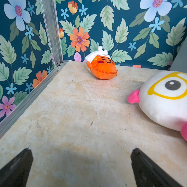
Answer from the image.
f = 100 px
From this vantage point, how far off is the doll seen at (x=180, y=103)? Round it.

approx. 16 centimetres

What move in the plane at right angles to the fingers makes the tool tip face the doll seen at (x=180, y=103) head-on? Round it.

right by 15 centimetres, up by 0 centimetres

Shift needed to aim at the orange pouch seen at (x=102, y=70), excluding any forward motion? Round it.

right by 5 centimetres, up by 1 centimetre

Approach-axis distance from fingertips to the orange pouch seen at (x=102, y=70), please. Round it.

approx. 24 centimetres

